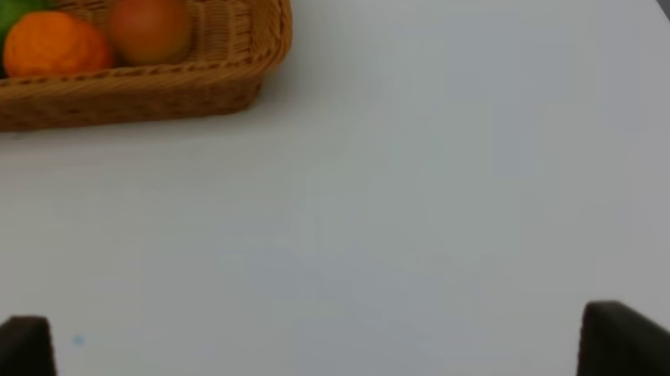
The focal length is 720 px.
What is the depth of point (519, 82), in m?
0.545
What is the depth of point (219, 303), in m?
0.433
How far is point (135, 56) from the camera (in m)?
0.542
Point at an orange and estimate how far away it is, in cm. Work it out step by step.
Pixel: (52, 44)
Opposite edges: (4, 46), (105, 40)
Span in the image = √((105 − 4)² + (46 − 40)²) = 101 px
Real span ≈ 6.7 cm
Depth = focal length × real span / span in the image = 720 × 6.7 / 101 = 47.8 cm
